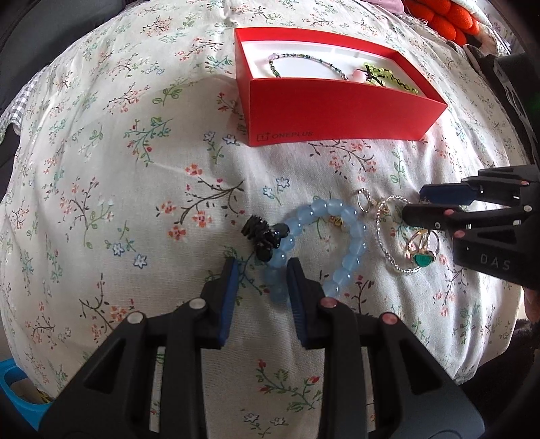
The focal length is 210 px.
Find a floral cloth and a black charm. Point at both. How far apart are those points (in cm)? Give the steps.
Floral cloth: at (137, 183), depth ≈ 12.7 cm
Black charm: at (267, 236), depth ≈ 11.3 cm
Offset across the image ≈ 9.6 cm
Depth offset = 12.7 - 11.3 = 1.4 cm
Straight-line distance = √(offset across the image² + depth offset²) = √(9.6² + 1.4²) = 9.7 cm
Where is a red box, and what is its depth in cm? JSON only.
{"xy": [282, 108], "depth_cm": 11.4}
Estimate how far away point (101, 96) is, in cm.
16.4
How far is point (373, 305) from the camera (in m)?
0.111
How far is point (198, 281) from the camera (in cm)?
11.1
